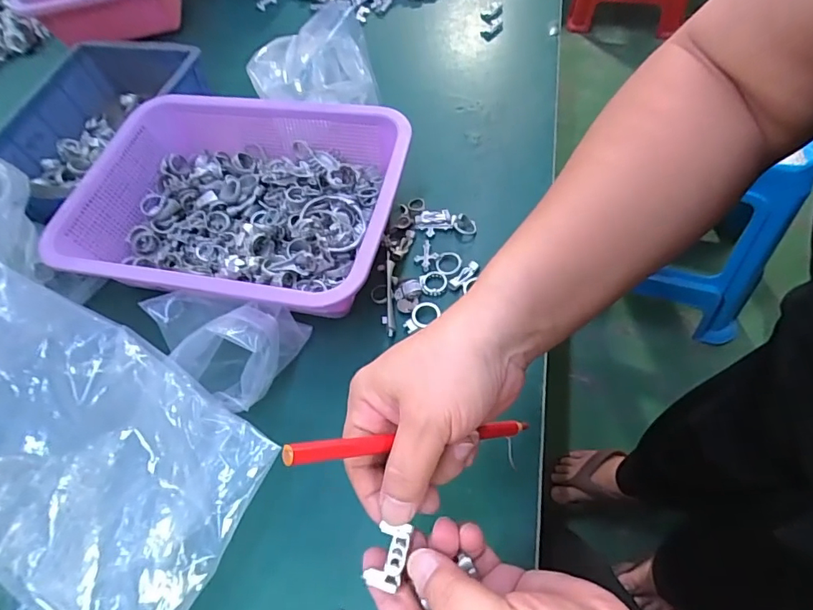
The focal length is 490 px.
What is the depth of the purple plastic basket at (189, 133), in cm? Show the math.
Edges: (86, 174), (388, 222)
Physical span: about 29.3 cm
Apparent span = sqrt((388 - 86)^2 + (222 - 174)^2) = 306 px
Depth = focal length * physical span / apparent span = 490 * 29.3 / 306 = 46.9 cm
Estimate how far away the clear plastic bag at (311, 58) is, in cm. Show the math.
Edges: (245, 68), (372, 69)
Physical span: about 14.2 cm
Apparent span = sqrt((372 - 245)^2 + (69 - 68)^2) = 127 px
Depth = focal length * physical span / apparent span = 490 * 14.2 / 127 = 54.8 cm
